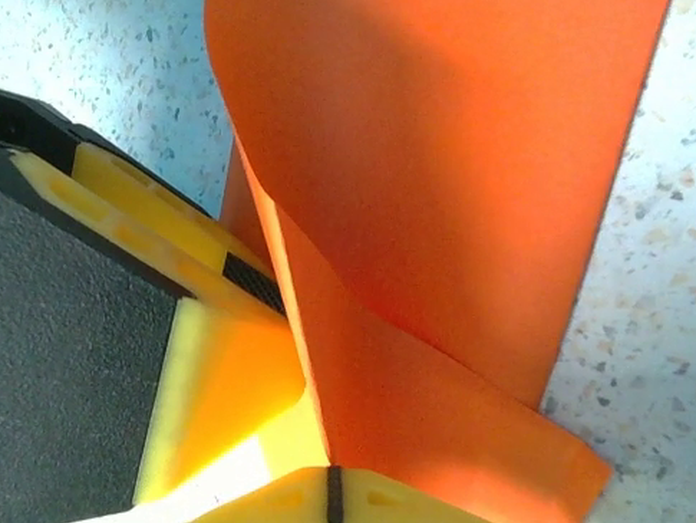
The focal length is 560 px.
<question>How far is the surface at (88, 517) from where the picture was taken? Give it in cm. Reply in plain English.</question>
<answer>Somewhere near 8.3cm.</answer>
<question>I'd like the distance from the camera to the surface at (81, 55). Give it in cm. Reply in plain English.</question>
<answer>Roughly 20.0cm.</answer>
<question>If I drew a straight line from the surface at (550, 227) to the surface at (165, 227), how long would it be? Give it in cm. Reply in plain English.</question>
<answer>Just about 7.9cm.</answer>
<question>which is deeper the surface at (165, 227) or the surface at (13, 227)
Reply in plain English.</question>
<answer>That's the surface at (165, 227).</answer>
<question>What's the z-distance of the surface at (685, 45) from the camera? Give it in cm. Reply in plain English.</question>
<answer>I'd estimate 8.9cm.</answer>
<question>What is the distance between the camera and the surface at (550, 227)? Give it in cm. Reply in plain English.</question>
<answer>The surface at (550, 227) sits about 10.0cm away.</answer>
